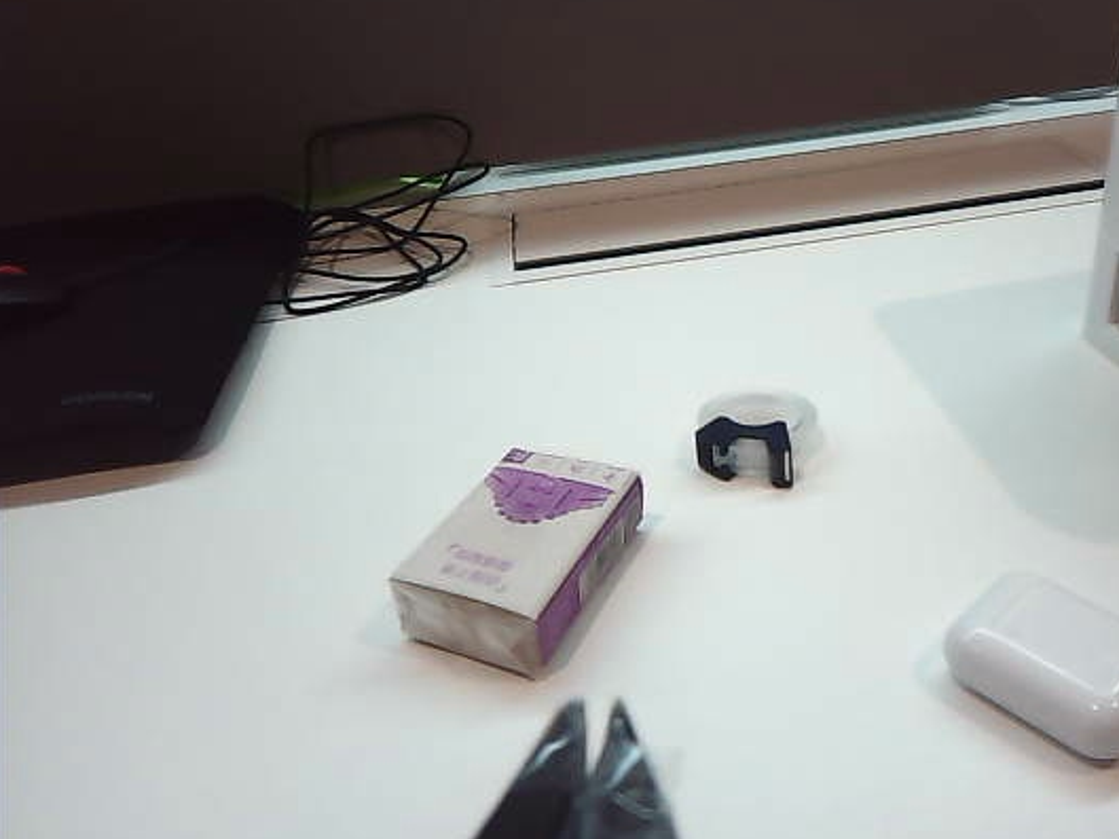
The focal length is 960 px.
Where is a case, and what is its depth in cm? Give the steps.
Location: (1060, 666)
Opposite edges: (1025, 724), (1097, 607)
Span in the image = sqrt((1097 - 1025)^2 + (724 - 607)^2) = 137 px
True span: about 3.9 cm
Depth = focal length * true span / span in the image = 960 * 3.9 / 137 = 27.3 cm
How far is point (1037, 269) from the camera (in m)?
0.504
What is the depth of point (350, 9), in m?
0.578
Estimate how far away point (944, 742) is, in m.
0.263
